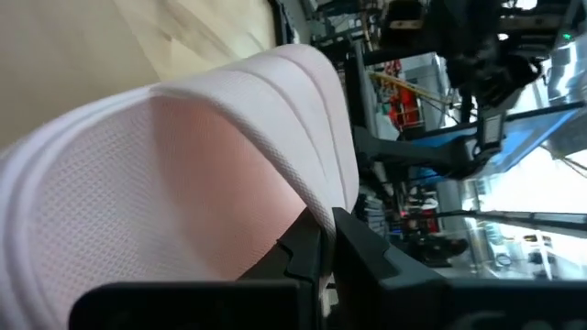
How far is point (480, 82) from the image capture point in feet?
1.307

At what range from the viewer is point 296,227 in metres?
0.085

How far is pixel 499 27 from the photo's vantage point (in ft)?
0.963

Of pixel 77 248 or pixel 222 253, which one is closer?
pixel 77 248

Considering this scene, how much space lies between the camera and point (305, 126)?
11.4 centimetres

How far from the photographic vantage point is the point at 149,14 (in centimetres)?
32.5

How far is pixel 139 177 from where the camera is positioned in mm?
116

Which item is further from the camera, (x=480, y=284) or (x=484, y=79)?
(x=484, y=79)

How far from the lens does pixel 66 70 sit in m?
0.188

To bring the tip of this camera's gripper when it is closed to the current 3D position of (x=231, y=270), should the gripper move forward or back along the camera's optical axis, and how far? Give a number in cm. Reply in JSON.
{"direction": "forward", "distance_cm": 2.9}

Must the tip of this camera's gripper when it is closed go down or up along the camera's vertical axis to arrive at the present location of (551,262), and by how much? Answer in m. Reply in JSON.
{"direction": "down", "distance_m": 1.176}

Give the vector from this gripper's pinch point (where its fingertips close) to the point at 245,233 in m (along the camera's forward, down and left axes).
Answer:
(0.034, 0.013, 0.035)

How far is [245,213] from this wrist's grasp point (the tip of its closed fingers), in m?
0.049

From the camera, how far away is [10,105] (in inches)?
6.25

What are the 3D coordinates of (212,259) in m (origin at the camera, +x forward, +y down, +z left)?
(0.137, 0.043, 0.039)

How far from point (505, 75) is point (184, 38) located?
41.9 centimetres

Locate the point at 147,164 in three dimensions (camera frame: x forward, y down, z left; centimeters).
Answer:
(11.7, -0.1, 5.9)

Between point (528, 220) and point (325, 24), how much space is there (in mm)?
3583

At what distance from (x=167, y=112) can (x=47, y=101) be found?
11.8 centimetres

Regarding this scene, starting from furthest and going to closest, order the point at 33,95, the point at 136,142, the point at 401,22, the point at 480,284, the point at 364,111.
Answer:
the point at 364,111 → the point at 401,22 → the point at 33,95 → the point at 136,142 → the point at 480,284

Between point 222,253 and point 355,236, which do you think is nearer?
point 355,236

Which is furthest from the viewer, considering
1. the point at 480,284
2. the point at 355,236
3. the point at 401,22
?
the point at 401,22

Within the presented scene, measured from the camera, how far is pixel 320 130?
0.410 ft

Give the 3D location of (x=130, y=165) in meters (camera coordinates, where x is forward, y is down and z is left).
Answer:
(0.112, -0.001, 0.063)

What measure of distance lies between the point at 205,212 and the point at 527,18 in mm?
343

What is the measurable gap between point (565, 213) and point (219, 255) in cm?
349.7

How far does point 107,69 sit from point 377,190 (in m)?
1.068
